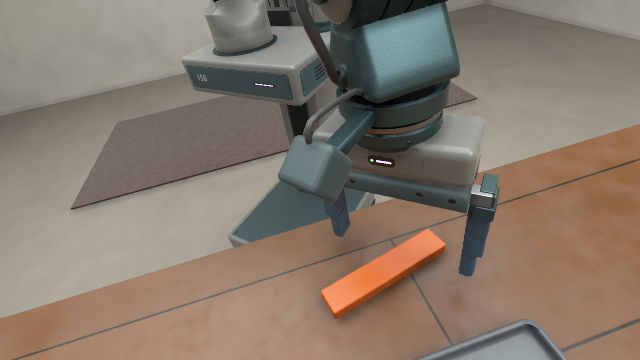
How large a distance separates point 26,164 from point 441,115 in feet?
10.65

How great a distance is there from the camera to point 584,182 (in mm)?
342

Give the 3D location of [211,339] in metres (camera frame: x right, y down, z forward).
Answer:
(-0.098, 0.143, 0.267)

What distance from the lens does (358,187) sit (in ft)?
0.75

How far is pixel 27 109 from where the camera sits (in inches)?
130.01

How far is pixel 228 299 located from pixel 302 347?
0.09m

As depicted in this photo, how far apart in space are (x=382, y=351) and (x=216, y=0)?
731 mm

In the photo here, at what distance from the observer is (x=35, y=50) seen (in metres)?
3.01

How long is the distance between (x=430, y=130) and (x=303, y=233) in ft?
0.68

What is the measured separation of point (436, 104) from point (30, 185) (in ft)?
9.49

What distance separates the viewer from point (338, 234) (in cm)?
30.6

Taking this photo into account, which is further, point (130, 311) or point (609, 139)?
point (609, 139)

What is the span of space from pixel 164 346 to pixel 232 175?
1.67m

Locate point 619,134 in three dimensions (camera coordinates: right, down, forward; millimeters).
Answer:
(400, -61, 395)

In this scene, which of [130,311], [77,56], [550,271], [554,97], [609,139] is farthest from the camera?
[77,56]

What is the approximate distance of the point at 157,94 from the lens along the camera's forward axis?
310.8 cm

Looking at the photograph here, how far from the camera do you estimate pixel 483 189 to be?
19.2 centimetres

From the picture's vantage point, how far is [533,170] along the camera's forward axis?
1.206 ft

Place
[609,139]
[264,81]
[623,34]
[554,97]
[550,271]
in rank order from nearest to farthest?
[550,271], [609,139], [264,81], [554,97], [623,34]

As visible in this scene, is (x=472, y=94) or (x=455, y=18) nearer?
(x=472, y=94)

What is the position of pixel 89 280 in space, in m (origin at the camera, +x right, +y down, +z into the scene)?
(-1.098, 0.479, 1.411)

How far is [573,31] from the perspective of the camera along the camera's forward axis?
9.325 ft

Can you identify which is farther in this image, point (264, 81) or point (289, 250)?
point (264, 81)
